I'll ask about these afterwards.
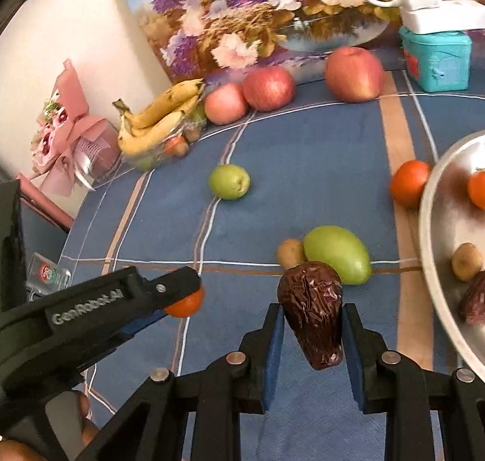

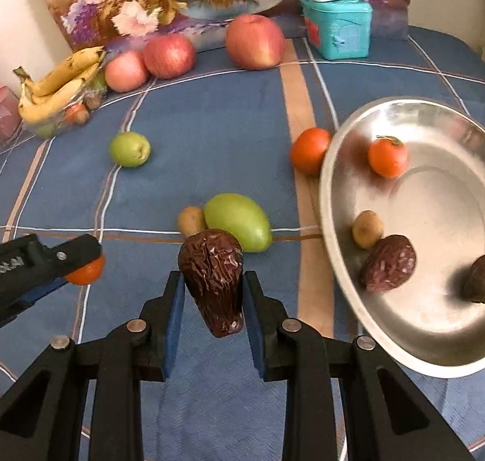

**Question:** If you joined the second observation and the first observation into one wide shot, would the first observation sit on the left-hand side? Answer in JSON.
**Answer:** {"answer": "yes"}

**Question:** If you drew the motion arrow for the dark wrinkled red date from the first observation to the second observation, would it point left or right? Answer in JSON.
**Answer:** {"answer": "left"}

